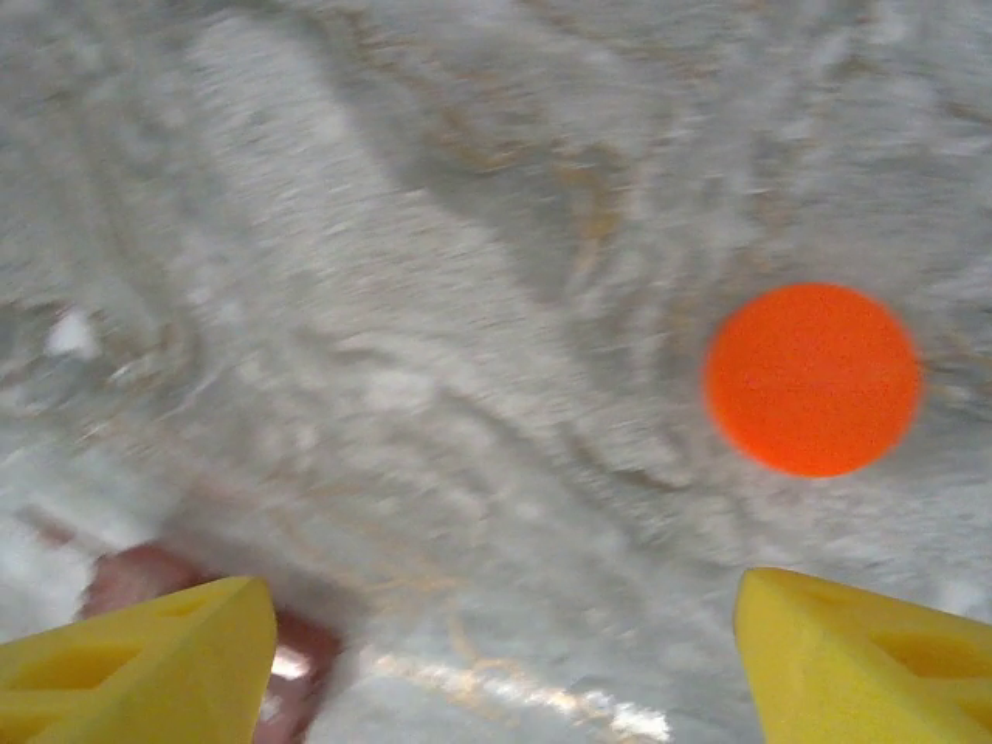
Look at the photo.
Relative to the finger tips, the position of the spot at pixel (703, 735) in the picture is lower.
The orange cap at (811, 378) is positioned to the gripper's right.
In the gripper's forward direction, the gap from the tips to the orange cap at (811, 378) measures 7.0 cm.
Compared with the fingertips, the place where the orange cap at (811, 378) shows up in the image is higher.
